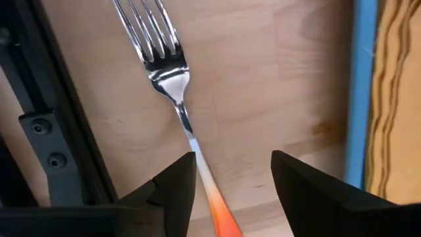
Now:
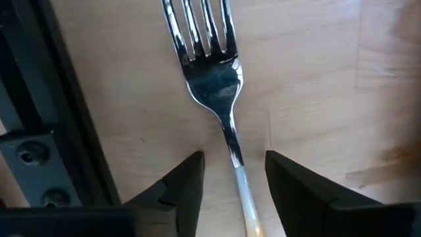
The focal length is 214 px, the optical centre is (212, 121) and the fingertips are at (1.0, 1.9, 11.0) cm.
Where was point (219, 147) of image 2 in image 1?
[178, 126]
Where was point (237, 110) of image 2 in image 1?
[188, 97]
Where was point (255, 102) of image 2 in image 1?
[203, 90]
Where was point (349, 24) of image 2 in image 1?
[267, 29]
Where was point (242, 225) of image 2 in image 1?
[204, 197]
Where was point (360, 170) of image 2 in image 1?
[295, 142]
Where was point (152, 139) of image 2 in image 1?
[128, 120]
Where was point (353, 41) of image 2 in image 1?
[272, 42]
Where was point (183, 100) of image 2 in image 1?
[148, 91]
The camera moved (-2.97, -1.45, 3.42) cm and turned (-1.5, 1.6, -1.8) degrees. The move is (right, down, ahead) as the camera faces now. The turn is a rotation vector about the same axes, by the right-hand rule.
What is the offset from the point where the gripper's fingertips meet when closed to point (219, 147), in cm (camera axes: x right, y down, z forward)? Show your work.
In image 1: (178, 126)
Lens distortion: small
With the camera's turn undone = (178, 126) rotated by (1.5, -1.6, 1.8) degrees = (172, 119)
Shift in x = 172 - 219 = -47 px
Pixels from centre = 172 - 212 = -40 px
Depth = (focal length * move right - pixels from centre * move ahead) / shift = (214 * (-2.97) - (-40) * 3.42) / (-47) = (-635.58 - (-136.8)) / (-47) = -498.78 / (-47) = 10.6 cm
Right of the camera = (x - centre x) * depth / focal length = (219 - 212) * 10.6 / 214 = 0.3 cm
Down from the camera = (y - centre y) * depth / focal length = (147 - 121) * 10.6 / 214 = 1.3 cm
Offset = (right, down, depth) - fingertips = (0.3, 1.3, 10.6) - (1.0, 1.9, 11.0) = (-0.7, -0.6, -0.4) cm
Between the fingers? yes
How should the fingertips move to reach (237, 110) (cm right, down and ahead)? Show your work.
In image 1: (188, 97)
Lens distortion: small
With the camera's turn undone = (188, 97) rotated by (1.5, -1.6, 1.8) degrees = (183, 90)
Shift in x = 183 - 237 = -54 px
Pixels from centre = 183 - 212 = -29 px
Depth = (focal length * move right - pixels from centre * move ahead) / shift = (214 * (-2.97) - (-29) * 3.42) / (-54) = (-635.58 - (-99.18)) / (-54) = -536.4 / (-54) = 9.9 cm
Right of the camera = (x - centre x) * depth / focal length = (237 - 212) * 9.9 / 214 = 1.2 cm
Down from the camera = (y - centre y) * depth / focal length = (110 - 121) * 9.9 / 214 = -0.5 cm
Offset = (right, down, depth) - fingertips = (1.2, -0.5, 9.9) - (1.0, 1.9, 11.0) = (0.2, -2.4, -1.1) cm
Between the fingers? no
